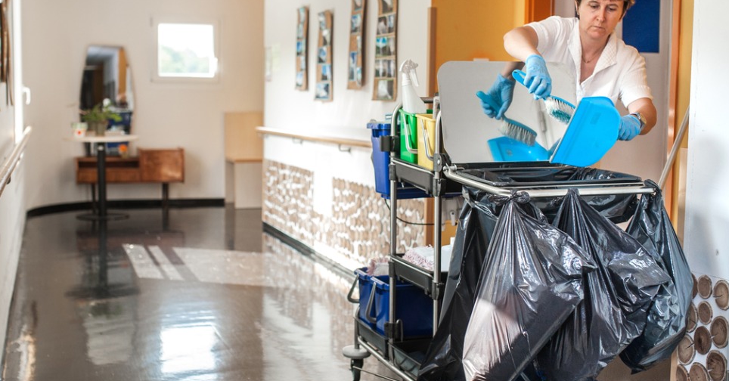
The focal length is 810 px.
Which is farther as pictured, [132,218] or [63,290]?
[132,218]

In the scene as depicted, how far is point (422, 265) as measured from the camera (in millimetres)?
3145

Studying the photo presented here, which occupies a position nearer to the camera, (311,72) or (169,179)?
(311,72)

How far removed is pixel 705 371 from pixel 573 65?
125 cm

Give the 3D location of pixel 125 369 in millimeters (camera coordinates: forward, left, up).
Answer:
(3709, 1094, -820)

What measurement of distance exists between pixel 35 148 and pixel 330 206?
13.8 ft

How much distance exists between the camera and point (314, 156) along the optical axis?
665cm

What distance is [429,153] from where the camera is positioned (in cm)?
304

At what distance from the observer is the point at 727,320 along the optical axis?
246cm

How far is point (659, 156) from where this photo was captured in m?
4.28

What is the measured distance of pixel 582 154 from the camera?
259 centimetres

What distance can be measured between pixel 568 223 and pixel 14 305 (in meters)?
3.70

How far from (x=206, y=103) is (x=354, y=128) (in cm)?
451

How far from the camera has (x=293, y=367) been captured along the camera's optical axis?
149 inches

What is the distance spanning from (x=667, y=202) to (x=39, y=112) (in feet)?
24.1

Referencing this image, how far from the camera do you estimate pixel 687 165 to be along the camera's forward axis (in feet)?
8.58

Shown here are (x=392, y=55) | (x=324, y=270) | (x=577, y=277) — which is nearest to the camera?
(x=577, y=277)

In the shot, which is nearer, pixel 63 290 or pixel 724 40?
pixel 724 40

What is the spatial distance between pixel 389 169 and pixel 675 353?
1315mm

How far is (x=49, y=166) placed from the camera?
29.8 ft

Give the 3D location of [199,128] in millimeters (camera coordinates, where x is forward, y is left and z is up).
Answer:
(9889, 2018, 762)

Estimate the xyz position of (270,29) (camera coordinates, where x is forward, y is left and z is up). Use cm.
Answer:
(798, 93, 158)

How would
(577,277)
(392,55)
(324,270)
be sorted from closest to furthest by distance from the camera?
(577,277)
(392,55)
(324,270)
